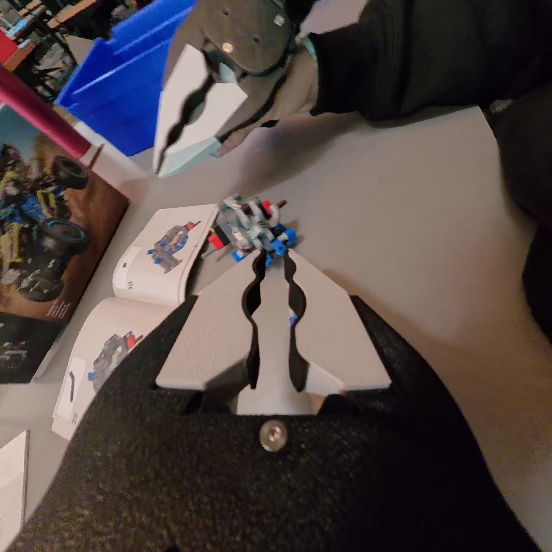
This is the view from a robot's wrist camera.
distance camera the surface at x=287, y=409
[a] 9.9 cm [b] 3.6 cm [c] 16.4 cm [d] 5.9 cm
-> c
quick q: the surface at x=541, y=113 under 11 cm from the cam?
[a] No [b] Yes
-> a
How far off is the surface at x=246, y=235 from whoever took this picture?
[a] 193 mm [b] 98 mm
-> a
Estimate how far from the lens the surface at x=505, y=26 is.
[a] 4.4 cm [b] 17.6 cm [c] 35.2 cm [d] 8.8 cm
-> b
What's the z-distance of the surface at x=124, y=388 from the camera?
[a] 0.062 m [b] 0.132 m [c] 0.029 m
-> a
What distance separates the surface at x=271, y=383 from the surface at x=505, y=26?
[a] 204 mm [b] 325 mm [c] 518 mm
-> b
